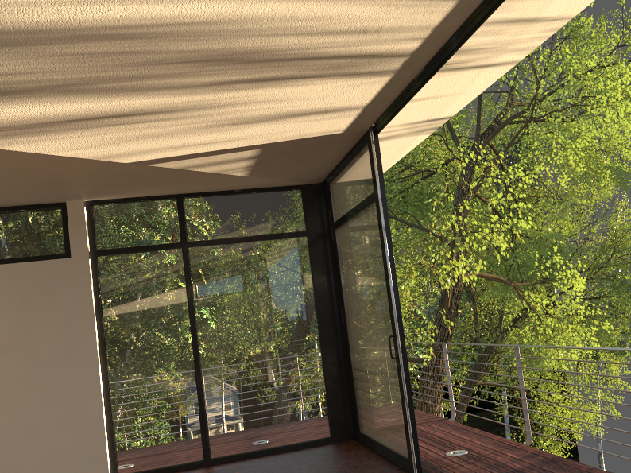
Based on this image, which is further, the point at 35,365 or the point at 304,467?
the point at 35,365

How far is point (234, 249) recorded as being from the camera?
22.0 ft

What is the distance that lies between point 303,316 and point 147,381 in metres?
1.50

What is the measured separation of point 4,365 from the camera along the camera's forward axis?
616cm

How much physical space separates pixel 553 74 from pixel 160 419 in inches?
272

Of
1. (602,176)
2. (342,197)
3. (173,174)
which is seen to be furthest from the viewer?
(602,176)

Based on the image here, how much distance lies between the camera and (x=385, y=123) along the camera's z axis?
16.3 feet

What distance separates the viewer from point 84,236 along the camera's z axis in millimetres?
6402

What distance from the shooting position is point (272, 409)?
6576 mm

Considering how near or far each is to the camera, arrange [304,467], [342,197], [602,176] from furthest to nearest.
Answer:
[602,176]
[342,197]
[304,467]

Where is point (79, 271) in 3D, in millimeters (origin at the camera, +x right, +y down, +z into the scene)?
(-2027, 305, 6358)

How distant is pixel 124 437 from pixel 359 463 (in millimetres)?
2143

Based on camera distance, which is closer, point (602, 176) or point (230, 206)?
point (230, 206)

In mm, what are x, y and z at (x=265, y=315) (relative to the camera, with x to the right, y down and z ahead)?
(-461, 740, 6681)

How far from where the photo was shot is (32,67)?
104 inches

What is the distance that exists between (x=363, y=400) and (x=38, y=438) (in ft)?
8.93

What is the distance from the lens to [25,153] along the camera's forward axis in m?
3.65

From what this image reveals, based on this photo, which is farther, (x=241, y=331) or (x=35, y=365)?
(x=241, y=331)

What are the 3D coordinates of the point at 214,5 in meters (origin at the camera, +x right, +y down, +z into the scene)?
(-0.34, -0.79, 2.49)

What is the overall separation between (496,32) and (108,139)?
207 centimetres

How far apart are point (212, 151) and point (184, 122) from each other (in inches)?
30.5

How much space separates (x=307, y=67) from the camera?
339cm

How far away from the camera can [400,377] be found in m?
4.93
